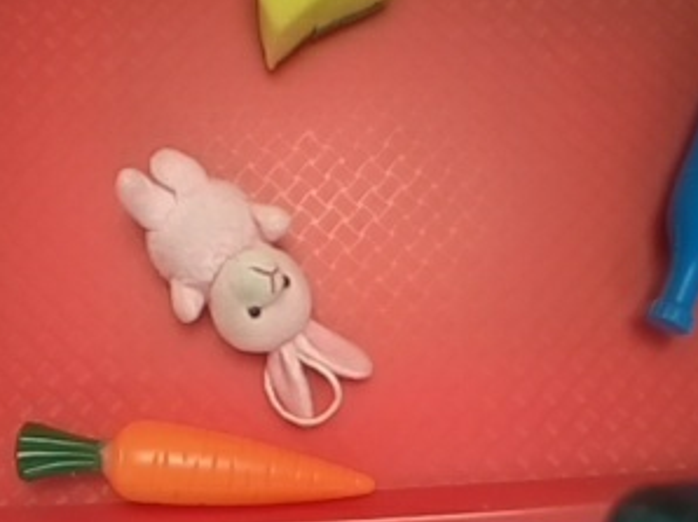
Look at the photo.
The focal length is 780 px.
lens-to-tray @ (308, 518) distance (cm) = 29.2
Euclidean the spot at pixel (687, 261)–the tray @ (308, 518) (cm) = 18.4
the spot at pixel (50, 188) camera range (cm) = 32.6
